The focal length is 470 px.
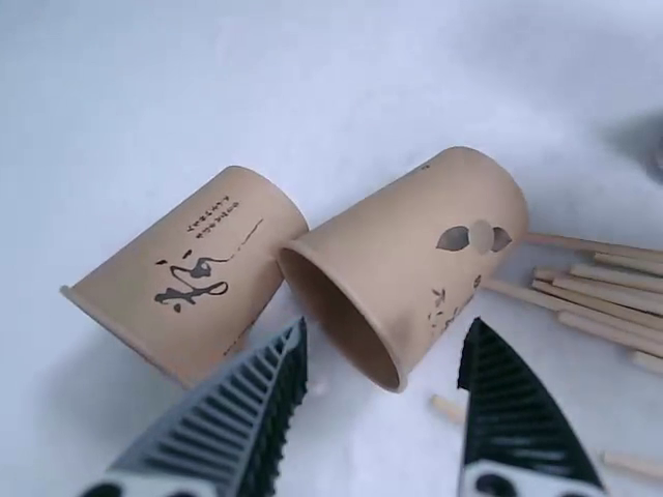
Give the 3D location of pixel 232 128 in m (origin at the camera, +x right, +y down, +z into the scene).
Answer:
(-0.047, -0.061, 0.252)

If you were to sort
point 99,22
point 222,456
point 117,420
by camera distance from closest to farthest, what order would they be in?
point 222,456
point 117,420
point 99,22

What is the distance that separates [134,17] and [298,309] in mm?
224

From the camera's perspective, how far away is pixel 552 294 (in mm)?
190

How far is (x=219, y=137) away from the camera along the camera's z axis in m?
0.251

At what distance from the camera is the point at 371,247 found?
0.145 metres

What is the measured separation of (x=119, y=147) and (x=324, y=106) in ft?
0.378

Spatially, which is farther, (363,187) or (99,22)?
(99,22)

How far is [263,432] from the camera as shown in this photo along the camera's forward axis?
9.5cm

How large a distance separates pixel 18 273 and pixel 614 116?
301 millimetres

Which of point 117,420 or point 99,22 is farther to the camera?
point 99,22

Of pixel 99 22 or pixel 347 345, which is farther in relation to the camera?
pixel 99 22

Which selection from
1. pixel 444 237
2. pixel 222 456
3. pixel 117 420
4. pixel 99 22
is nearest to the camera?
pixel 222 456

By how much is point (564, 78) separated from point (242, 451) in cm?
23.2

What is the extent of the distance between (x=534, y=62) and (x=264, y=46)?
0.146 metres

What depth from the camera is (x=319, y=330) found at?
0.665 ft

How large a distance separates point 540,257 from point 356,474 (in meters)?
0.116

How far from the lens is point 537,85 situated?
234mm

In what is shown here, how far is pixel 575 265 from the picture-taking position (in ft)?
0.632

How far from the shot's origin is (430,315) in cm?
14.7

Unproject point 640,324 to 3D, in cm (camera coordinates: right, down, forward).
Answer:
(12.1, 3.1, 17.9)

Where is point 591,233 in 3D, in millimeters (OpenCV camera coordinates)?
(115, -4, 201)

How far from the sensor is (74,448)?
0.199 meters
